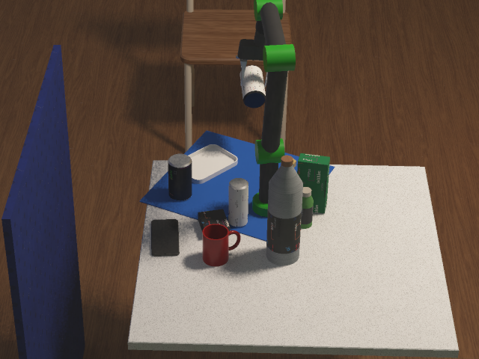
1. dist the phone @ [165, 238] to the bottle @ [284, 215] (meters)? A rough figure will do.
Just about 0.4 metres.
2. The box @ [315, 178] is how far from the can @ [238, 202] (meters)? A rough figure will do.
Straight line: 0.2 metres.
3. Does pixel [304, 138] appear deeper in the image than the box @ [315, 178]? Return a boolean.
True
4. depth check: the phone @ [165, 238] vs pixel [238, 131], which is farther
It's pixel [238, 131].
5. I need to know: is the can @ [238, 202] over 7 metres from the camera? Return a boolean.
False
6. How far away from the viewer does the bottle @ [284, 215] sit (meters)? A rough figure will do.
3.1 metres.
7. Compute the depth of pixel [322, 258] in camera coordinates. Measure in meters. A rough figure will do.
Roughly 3.2 metres from the viewpoint.
